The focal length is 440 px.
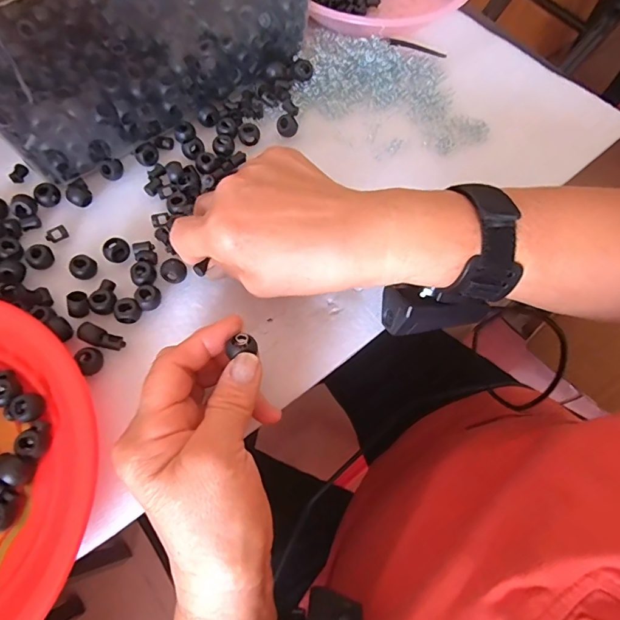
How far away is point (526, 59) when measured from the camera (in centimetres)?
40.9

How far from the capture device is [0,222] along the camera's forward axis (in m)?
0.32

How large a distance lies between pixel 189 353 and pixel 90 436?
0.08 metres

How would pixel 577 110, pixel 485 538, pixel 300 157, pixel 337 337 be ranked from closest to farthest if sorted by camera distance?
1. pixel 485 538
2. pixel 300 157
3. pixel 337 337
4. pixel 577 110

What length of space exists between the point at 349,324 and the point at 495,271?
10.4 centimetres

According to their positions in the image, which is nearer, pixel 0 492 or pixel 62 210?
pixel 0 492

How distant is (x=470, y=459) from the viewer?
0.29 metres

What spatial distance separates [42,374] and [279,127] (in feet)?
0.84

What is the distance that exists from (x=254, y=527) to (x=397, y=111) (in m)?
0.34

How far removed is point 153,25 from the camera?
0.38 meters

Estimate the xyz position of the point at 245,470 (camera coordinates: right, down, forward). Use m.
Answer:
(-0.031, 0.077, 0.212)

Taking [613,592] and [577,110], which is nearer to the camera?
[613,592]

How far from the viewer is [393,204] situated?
0.24 metres

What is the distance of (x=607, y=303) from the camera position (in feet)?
0.88

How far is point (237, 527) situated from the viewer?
200 millimetres

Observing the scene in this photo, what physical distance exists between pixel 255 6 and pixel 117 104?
13.7 centimetres

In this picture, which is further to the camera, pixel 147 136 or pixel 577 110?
pixel 577 110

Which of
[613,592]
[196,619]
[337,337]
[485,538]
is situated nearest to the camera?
[613,592]

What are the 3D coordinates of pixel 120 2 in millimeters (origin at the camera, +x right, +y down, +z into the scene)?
(-167, -271, 387)

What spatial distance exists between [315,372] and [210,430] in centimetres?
10.0

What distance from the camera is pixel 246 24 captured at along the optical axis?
0.35 meters

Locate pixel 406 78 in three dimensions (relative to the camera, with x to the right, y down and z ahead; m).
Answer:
(0.086, -0.206, 0.392)

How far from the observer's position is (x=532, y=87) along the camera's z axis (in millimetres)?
416
